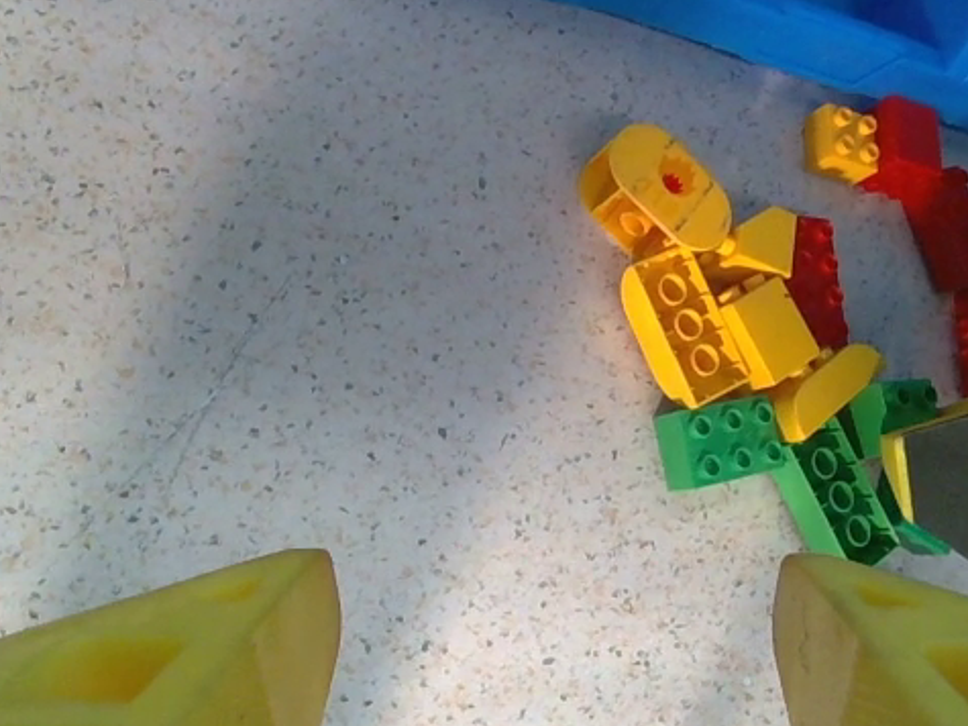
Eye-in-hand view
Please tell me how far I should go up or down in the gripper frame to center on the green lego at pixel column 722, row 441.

down by 4.9 inches

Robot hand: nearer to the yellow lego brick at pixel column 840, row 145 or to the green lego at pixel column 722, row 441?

green lego

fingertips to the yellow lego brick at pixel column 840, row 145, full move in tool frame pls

right by 5.5 inches, down by 1.5 inches, forward by 12.7 inches

